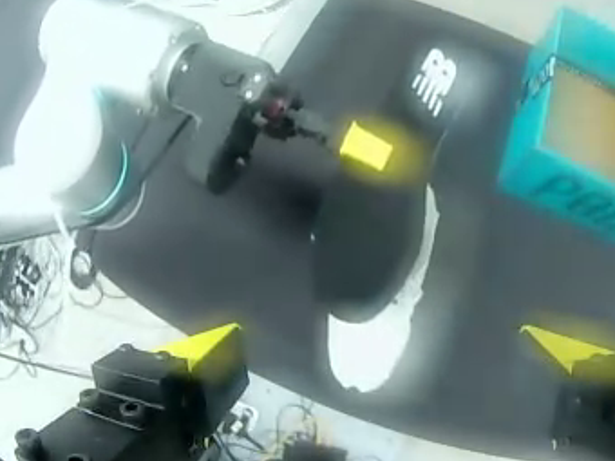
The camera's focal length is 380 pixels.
Seen from the camera, of the spot at pixel column 241, row 156 and the spot at pixel column 507, row 351 the further one is the spot at pixel column 507, row 351.
The camera sees the spot at pixel column 274, row 456 at a depth of 110.3 centimeters.
Looking through the camera, the spot at pixel column 530, row 228 is about 51.2 centimeters away.
The camera depth at the spot at pixel column 259, row 338 is 54.9 centimeters.
